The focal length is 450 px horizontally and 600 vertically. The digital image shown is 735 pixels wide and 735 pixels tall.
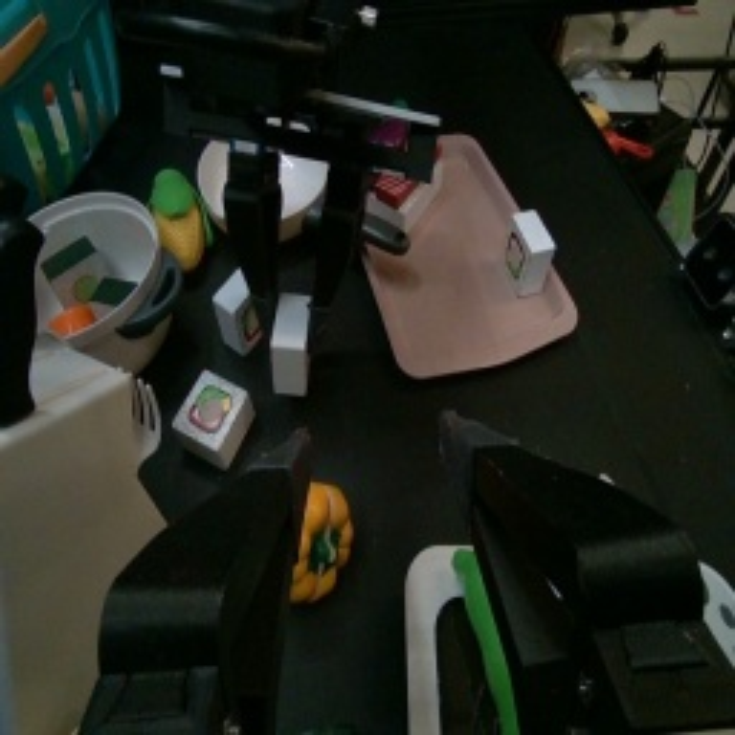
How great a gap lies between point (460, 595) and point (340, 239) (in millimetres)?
179

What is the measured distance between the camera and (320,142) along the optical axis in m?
0.210

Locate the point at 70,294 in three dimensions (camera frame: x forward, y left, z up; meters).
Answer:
(0.377, 0.252, 0.049)

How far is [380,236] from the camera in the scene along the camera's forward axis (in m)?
0.388

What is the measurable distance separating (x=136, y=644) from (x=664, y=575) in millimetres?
66

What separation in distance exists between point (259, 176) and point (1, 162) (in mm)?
313

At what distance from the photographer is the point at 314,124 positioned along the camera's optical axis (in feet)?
0.675

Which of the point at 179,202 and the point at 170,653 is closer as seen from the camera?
the point at 170,653

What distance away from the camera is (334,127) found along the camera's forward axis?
0.208 m

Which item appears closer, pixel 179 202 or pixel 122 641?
pixel 122 641

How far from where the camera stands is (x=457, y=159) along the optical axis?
50.6cm

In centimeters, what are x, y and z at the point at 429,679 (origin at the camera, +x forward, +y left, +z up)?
(25.8, -3.5, -13.3)

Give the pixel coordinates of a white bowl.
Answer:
(101, 262)

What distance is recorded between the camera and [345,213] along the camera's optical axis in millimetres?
235

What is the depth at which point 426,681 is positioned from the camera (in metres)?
0.258

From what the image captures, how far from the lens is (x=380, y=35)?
641 millimetres
